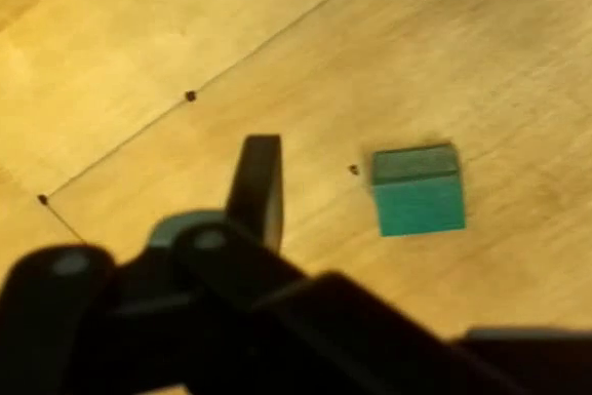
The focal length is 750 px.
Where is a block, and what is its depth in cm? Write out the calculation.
Location: (418, 191)
Endpoints: (372, 196), (462, 185)
Size in pixels = √((462 − 372)² + (196 − 185)²) = 91 px
True size ≈ 4.3 cm
Depth = focal length × true size ÷ size in pixels = 750 × 4.3 ÷ 91 = 35.4 cm
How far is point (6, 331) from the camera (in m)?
0.092
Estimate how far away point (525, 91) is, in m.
0.360
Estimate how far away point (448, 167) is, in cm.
36.1
